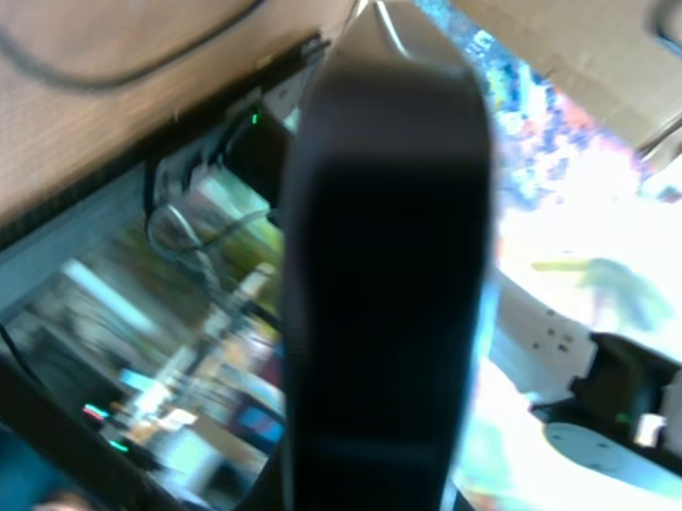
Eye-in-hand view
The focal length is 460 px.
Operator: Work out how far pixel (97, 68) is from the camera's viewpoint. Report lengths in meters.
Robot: around 0.244 meters
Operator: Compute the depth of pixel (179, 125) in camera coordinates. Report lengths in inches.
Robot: around 13.6 inches
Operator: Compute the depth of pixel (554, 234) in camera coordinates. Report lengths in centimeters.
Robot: around 98.6 centimeters
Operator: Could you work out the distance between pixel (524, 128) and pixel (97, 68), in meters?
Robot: around 0.817 meters
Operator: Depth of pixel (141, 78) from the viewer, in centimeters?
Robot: around 28.1 centimeters
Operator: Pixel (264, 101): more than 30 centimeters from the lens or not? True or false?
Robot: true
